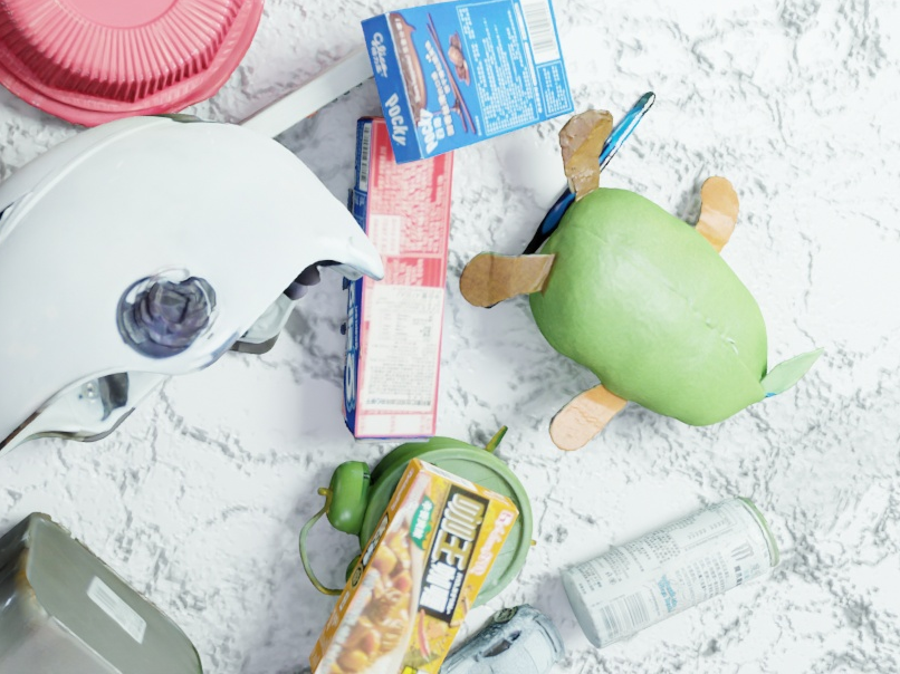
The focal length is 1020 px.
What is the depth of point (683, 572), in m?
0.707
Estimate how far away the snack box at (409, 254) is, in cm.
66.6
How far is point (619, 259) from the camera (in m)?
0.639
